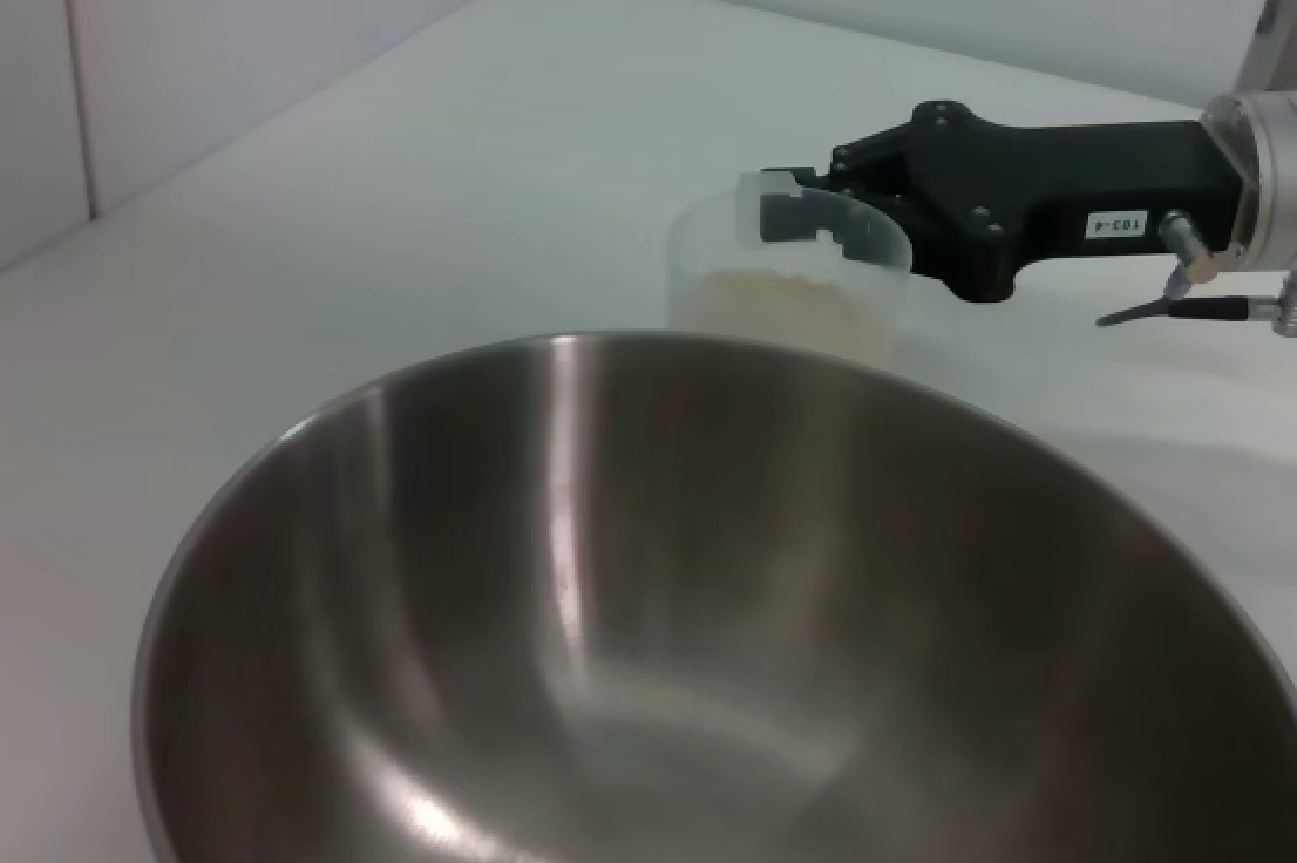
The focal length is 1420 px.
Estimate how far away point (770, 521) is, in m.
0.375
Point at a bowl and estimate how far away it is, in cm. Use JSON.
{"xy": [571, 610], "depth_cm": 37.6}
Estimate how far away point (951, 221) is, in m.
0.447
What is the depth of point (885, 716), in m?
0.364
